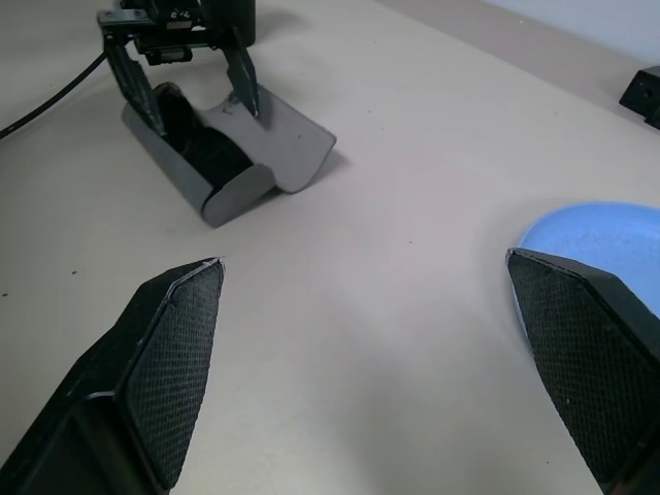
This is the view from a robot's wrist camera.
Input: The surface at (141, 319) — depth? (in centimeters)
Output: 6.6 centimetres
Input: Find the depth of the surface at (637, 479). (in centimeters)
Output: 6.2 centimetres
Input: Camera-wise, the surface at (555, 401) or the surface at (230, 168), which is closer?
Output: The surface at (555, 401)
